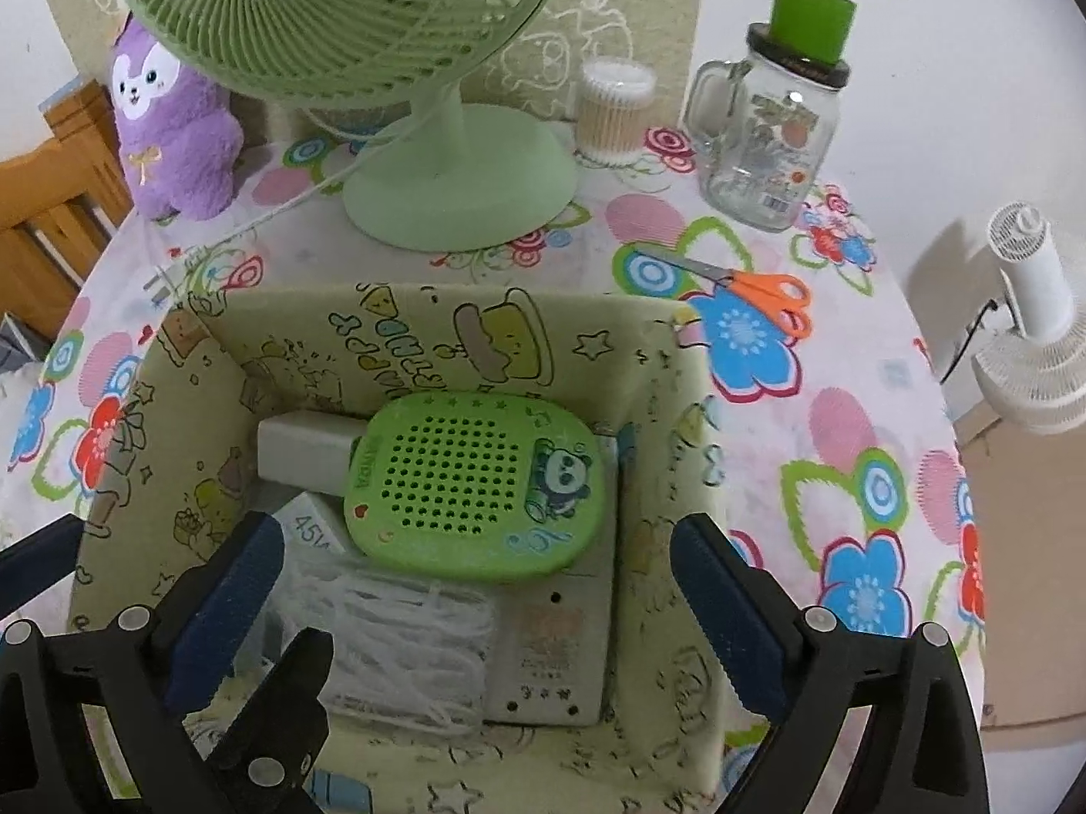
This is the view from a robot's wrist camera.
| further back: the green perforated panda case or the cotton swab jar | cotton swab jar |
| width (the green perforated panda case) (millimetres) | 90 |
